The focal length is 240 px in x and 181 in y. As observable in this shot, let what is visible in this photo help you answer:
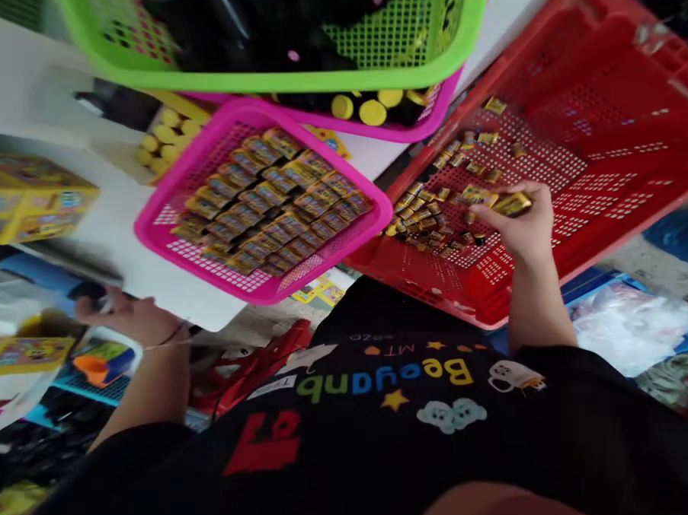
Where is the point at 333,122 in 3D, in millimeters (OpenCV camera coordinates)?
(-11, -218, 302)

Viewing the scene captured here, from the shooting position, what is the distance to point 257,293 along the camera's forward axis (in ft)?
1.65

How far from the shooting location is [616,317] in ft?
2.96

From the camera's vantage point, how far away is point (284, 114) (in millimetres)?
306

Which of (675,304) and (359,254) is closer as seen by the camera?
(359,254)

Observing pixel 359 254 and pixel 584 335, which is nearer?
pixel 359 254

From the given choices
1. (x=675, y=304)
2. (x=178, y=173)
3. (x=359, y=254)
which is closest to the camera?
(x=178, y=173)

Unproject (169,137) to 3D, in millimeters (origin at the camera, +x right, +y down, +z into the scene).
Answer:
(-246, -231, 415)

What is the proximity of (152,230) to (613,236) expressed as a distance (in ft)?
2.53

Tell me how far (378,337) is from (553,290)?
0.24m

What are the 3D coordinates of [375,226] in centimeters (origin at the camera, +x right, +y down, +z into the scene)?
(4.7, -6.0, 35.2)

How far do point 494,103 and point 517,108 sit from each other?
0.208ft

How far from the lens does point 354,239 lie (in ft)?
1.26

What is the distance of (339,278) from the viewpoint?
1.06 m

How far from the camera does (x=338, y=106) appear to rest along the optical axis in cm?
29.6

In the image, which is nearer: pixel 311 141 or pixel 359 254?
pixel 311 141

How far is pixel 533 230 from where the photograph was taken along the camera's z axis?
0.25 meters

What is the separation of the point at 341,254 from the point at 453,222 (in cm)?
41.9

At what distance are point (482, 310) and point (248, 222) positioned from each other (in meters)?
0.54

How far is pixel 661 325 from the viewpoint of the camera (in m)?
0.82

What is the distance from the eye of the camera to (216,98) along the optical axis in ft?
1.05

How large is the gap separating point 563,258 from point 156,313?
723mm

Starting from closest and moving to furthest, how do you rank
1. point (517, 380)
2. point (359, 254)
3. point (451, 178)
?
point (517, 380)
point (359, 254)
point (451, 178)
